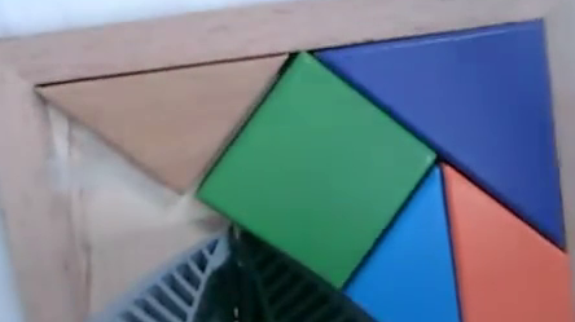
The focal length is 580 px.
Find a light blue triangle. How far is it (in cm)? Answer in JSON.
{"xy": [412, 274], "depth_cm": 12.1}
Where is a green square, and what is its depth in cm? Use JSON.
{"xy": [316, 166], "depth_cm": 11.7}
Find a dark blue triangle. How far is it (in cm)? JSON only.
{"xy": [464, 106], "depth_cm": 11.9}
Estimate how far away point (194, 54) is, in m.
0.117
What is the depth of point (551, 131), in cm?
12.2
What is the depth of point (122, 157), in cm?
11.5
